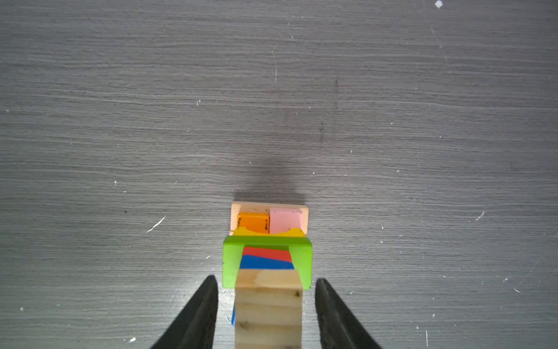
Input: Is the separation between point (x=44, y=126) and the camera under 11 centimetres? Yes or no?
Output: No
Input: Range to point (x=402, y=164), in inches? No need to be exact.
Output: 8 inches.
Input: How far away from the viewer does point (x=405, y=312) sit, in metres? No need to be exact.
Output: 0.21 metres, roughly.
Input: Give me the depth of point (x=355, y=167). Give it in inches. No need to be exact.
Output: Maybe 8 inches.
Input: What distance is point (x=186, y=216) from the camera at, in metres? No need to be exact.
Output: 0.20 metres or so.
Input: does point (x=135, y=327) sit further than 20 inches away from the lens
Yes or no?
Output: No
